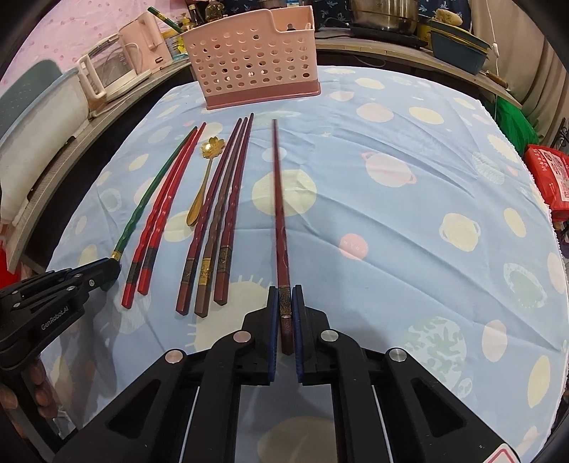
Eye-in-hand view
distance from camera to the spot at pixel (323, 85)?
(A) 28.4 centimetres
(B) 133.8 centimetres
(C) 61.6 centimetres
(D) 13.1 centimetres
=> (A) 28.4 centimetres
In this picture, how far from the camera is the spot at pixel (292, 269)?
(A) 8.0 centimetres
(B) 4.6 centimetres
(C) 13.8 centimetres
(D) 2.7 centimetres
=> (C) 13.8 centimetres
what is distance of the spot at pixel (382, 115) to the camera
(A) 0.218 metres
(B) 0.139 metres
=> (A) 0.218 metres
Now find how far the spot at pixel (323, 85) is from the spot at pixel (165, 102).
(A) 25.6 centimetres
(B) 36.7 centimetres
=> (B) 36.7 centimetres
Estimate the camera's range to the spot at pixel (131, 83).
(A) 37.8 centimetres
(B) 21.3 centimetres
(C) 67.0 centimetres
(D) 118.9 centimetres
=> (A) 37.8 centimetres
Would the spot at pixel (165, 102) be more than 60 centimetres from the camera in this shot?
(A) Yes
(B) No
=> (B) No
